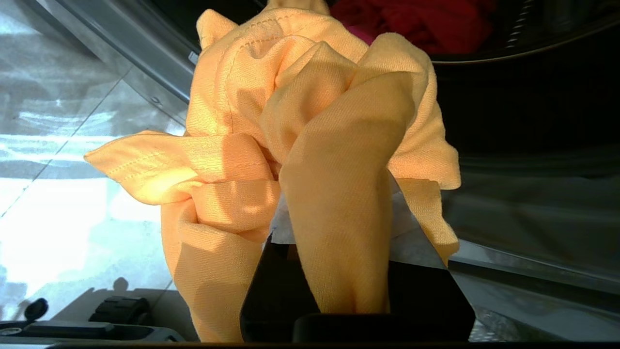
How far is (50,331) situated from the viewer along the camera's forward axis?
386mm

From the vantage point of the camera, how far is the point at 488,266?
0.50 metres

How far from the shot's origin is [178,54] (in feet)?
1.07

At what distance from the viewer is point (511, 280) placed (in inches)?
18.71

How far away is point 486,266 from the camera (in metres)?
0.50

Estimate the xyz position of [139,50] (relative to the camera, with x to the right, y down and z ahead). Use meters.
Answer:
(-0.185, -0.135, 0.332)

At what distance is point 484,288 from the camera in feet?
1.65

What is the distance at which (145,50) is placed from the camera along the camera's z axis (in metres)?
0.33

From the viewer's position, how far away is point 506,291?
47.5 cm

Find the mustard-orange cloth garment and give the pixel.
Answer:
(310,145)
